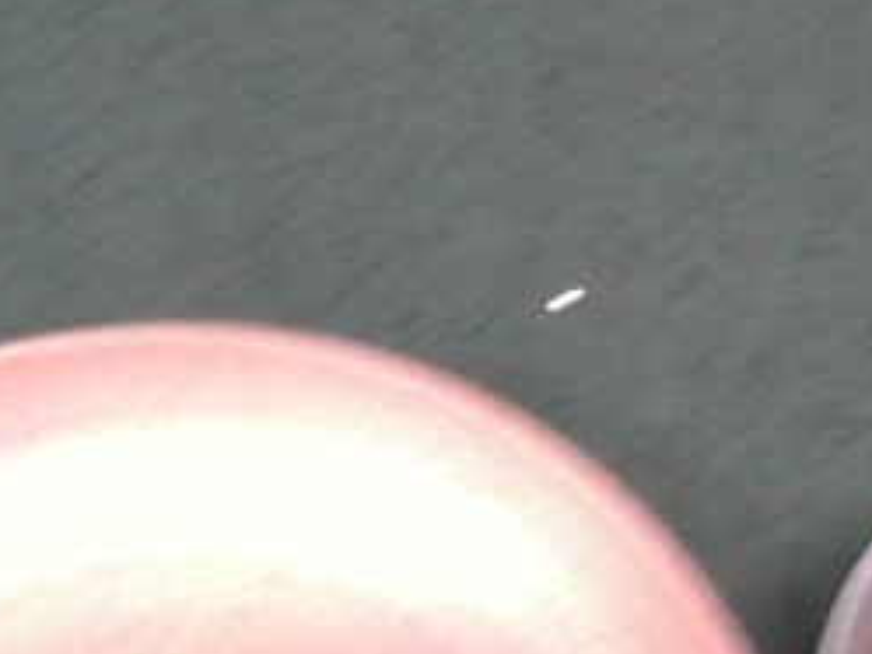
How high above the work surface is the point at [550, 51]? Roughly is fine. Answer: 0 millimeters
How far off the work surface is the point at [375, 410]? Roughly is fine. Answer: 23 millimeters
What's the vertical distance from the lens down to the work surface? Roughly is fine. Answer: 253 millimeters
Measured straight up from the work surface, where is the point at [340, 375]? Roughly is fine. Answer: 27 millimeters
